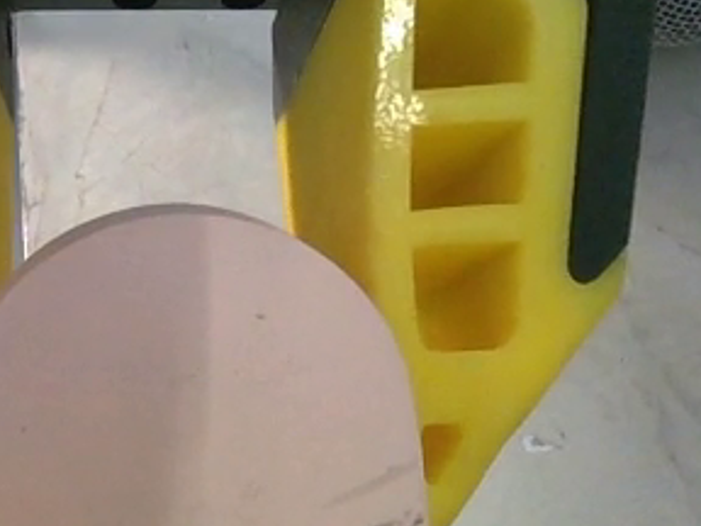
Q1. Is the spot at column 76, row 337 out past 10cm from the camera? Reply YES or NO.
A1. NO.

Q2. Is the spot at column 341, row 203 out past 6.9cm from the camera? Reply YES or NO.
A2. YES.

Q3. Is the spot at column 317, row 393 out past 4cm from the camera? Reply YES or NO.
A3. YES.

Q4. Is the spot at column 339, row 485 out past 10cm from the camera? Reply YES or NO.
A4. NO.

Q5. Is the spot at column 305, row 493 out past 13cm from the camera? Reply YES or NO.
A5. NO.

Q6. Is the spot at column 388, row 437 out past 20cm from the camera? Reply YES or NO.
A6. NO.

